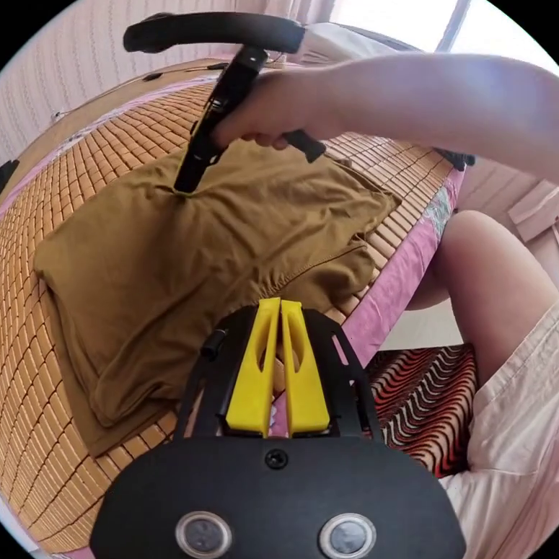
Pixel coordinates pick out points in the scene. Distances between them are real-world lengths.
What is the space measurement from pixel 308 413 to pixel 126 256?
0.781 ft

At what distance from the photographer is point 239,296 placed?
18.6cm

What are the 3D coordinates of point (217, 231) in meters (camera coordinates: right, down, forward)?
(-0.068, -0.053, 0.215)

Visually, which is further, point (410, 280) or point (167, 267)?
point (410, 280)

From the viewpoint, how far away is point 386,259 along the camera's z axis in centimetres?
23.5

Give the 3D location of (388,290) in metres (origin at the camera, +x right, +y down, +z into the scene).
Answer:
(0.132, 0.011, 0.225)

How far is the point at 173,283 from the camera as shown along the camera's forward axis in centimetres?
18.5

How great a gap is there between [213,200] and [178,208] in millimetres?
44

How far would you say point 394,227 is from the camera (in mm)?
261

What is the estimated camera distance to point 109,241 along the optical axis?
7.92 inches

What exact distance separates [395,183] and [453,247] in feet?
0.521

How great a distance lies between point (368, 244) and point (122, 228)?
311 mm

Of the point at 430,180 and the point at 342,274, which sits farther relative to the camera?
the point at 430,180

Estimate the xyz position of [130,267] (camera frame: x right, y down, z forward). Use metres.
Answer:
(-0.161, -0.016, 0.187)

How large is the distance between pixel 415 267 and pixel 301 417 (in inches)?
11.34

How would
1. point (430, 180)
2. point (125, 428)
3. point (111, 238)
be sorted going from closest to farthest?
point (125, 428) < point (111, 238) < point (430, 180)

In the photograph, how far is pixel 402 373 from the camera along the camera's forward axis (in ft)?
0.966

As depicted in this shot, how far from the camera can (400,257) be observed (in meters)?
0.246

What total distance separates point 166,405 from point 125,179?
33.2 centimetres

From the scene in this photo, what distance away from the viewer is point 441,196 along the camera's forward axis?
349 mm

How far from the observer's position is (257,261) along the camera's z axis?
7.97 inches

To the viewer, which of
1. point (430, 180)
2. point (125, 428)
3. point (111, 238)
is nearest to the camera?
point (125, 428)

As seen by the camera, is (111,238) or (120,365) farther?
(111,238)
